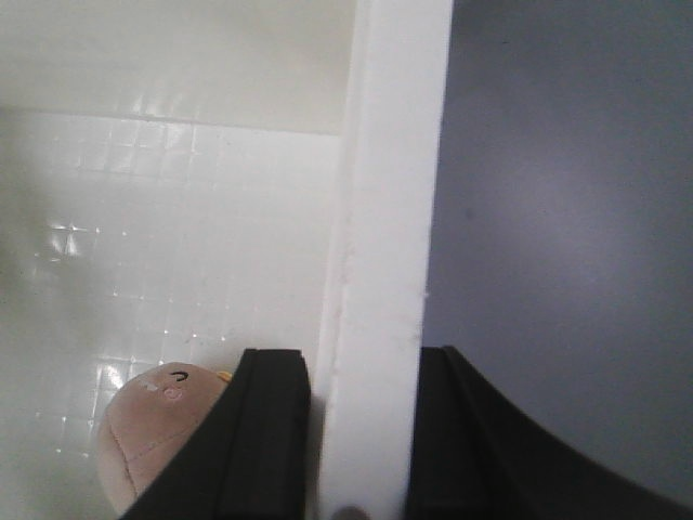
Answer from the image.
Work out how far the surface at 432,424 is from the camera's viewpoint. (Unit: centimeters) It's about 8.9 centimeters away.
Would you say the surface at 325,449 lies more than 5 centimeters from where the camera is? Yes
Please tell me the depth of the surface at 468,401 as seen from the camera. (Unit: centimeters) Maybe 9.2 centimeters.
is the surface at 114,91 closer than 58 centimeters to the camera Yes
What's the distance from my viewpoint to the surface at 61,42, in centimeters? The surface at 61,42 sits about 28.6 centimeters away.
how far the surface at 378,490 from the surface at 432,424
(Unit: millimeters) My estimate is 16 millimeters.
